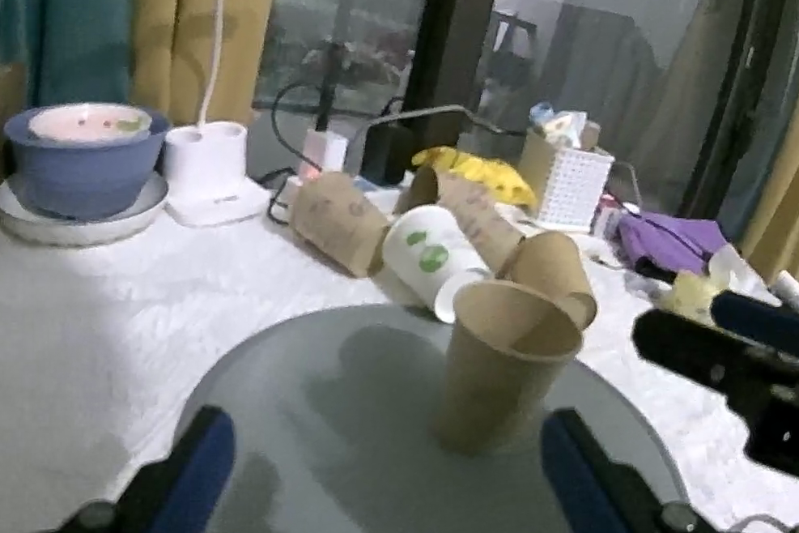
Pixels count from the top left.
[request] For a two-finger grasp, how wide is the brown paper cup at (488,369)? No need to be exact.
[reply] Roughly 56 millimeters.
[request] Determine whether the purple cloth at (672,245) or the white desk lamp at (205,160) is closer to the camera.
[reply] The white desk lamp, I think.
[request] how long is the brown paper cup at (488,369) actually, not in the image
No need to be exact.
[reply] It measures roughly 93 millimeters.
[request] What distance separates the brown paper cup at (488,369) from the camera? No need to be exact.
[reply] About 232 millimeters.
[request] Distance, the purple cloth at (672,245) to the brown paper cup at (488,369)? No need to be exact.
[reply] Looks like 508 millimeters.
